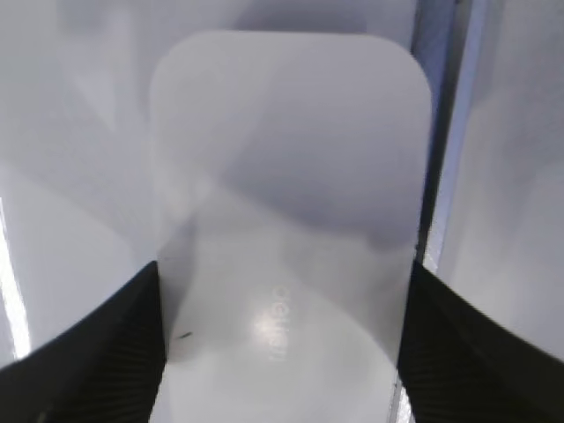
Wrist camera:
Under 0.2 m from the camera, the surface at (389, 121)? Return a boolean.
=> true
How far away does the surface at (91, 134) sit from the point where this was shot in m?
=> 0.141
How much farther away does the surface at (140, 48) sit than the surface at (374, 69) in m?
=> 0.040
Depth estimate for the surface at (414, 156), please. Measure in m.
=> 0.095
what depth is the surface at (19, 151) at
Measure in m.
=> 0.143
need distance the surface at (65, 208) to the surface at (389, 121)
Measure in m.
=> 0.117
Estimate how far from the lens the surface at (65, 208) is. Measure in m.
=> 0.152
